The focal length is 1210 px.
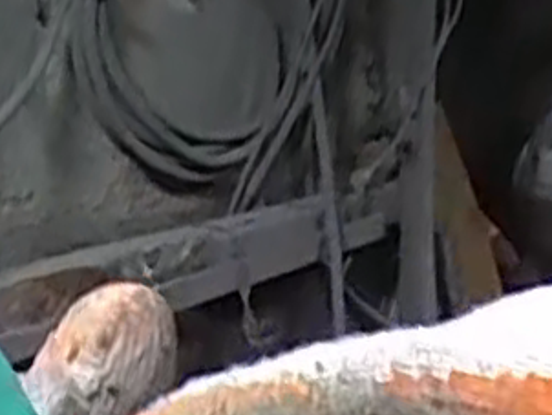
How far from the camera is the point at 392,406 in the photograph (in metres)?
0.212

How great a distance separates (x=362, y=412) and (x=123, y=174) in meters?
0.683

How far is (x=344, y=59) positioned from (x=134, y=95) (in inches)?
11.08

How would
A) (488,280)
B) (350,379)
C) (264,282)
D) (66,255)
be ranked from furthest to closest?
(488,280)
(264,282)
(66,255)
(350,379)

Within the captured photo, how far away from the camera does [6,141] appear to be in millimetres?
801

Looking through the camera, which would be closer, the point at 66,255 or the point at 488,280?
the point at 66,255

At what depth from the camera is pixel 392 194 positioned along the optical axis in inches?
41.34

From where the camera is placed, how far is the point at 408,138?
108.2cm

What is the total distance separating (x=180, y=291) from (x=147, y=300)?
2.146 ft

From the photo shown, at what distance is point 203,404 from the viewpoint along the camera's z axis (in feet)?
0.673

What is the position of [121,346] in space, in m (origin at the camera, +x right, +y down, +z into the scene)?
(-0.027, 0.024, 0.211)

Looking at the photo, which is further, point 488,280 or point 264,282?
point 488,280

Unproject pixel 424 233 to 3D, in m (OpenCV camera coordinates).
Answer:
(0.131, 0.022, 1.078)

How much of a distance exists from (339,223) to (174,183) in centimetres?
16.0

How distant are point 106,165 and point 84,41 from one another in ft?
0.319

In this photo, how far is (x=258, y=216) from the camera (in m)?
0.926

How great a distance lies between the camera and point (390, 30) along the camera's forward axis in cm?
106.6

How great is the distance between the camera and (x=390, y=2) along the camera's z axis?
1055mm

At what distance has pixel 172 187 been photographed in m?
0.900

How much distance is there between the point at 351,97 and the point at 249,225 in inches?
8.96

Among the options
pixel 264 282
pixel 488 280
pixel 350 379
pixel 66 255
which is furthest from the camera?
pixel 488 280

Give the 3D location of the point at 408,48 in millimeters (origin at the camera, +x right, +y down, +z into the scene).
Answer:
(116, -140, 1071)

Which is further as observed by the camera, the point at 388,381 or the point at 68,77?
the point at 68,77
